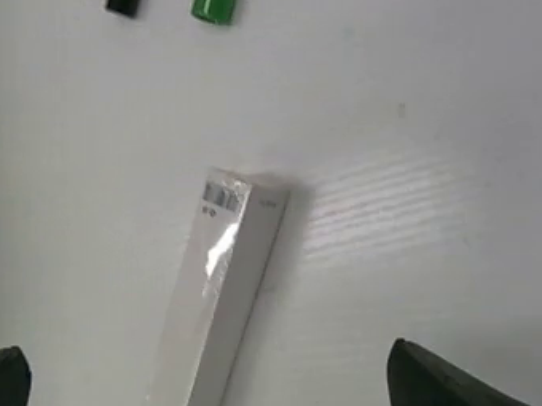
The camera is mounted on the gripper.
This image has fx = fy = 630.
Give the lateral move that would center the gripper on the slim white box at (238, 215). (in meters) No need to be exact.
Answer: Right 0.01m
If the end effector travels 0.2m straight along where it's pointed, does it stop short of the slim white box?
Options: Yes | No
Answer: No
